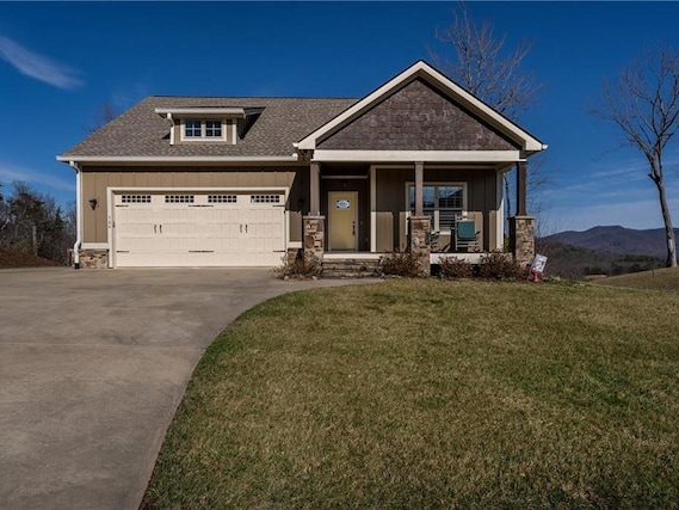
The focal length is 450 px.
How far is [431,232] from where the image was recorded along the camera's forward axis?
1418 centimetres

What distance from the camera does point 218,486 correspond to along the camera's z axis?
9.48 feet

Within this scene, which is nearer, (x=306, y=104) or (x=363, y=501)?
(x=363, y=501)

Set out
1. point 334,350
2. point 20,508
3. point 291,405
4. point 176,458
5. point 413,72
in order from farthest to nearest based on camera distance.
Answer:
point 413,72
point 334,350
point 291,405
point 176,458
point 20,508

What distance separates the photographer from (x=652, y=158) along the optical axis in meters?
25.8

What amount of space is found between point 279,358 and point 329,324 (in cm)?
155

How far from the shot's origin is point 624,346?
5.69 m

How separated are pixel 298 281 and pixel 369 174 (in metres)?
5.53

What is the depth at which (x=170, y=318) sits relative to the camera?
673 cm

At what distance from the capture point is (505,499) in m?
2.79

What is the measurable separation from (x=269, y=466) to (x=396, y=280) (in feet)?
26.1

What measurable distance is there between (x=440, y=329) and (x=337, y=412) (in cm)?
290

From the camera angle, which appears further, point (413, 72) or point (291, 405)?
point (413, 72)

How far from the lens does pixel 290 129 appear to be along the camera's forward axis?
16.3m

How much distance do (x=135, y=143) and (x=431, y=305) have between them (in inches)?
474

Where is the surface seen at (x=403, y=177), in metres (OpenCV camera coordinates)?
(2.10, -2.52, 14.55)

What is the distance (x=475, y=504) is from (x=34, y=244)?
118 feet

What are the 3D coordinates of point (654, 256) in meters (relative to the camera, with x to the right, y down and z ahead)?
(21.59, 0.08, 30.24)

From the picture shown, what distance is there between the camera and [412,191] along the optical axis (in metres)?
14.6

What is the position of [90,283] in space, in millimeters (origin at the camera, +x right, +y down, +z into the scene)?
(-5654, 648, 10344)

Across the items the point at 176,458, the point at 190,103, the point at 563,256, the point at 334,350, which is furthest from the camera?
the point at 563,256

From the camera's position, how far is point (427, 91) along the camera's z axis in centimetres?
1283

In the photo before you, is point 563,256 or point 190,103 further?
point 563,256
